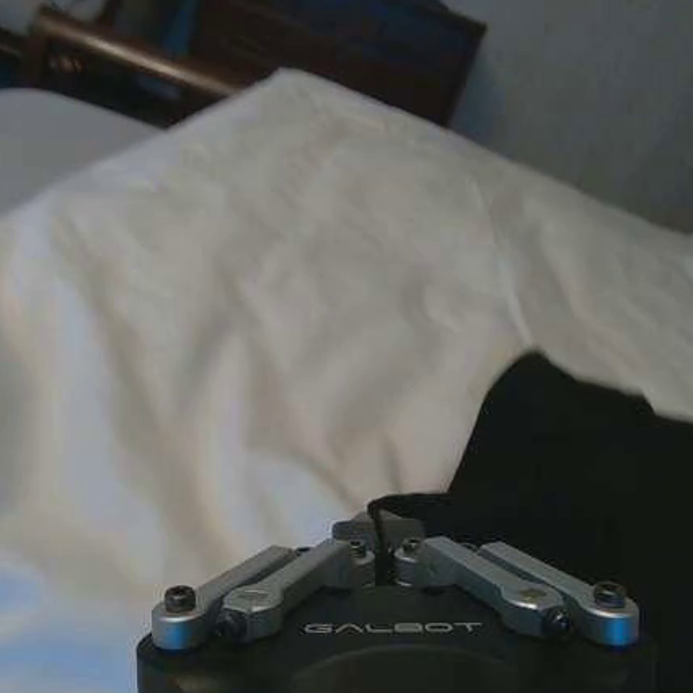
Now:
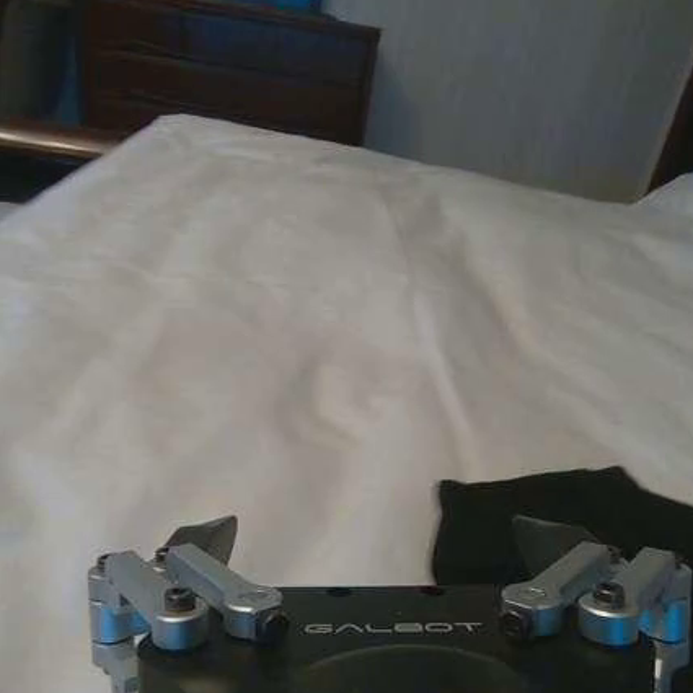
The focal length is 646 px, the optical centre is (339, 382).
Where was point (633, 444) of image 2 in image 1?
[646, 389]
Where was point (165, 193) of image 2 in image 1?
[297, 138]
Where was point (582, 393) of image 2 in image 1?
[616, 352]
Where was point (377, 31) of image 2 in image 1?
[483, 27]
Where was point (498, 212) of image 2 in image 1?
[570, 213]
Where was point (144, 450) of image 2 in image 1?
[315, 306]
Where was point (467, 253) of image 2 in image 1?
[540, 239]
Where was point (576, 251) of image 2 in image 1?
[631, 258]
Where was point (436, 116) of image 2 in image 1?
[520, 119]
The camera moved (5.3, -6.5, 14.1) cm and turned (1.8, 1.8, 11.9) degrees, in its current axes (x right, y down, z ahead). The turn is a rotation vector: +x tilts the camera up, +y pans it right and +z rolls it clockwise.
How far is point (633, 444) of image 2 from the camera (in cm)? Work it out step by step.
Same point in image 1: (646, 389)
Lens distortion: small
Without the rotation = (646, 389) rotated by (-1.8, -1.8, -11.9) degrees = (618, 348)
Parallax in y = 348 - 444 = -96 px
Pixels from centre = 348 - 382 = -34 px
Depth = (focal length · move down - pixels from centre · move ahead) / parallax = (646 · (-6.5) - (-34) · 14.1) / (-96) = (-4199 - (-479.4)) / (-96) = -3719.6 / (-96) = 38.7 cm
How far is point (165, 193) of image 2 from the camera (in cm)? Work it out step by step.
Same point in image 1: (297, 138)
Lens distortion: small
Without the rotation = (297, 138) rotated by (-1.8, -1.8, -11.9) degrees = (230, 176)
Parallax in x = 230 - 165 = 65 px
Pixels from centre = 230 - 339 = -109 px
Depth = (focal length · move right - pixels from centre · move ahead) / parallax = (646 · 5.3 - (-109) · 14.1) / 65 = (3423.8 - (-1536.9)) / 65 = 4960.7 / 65 = 76.3 cm
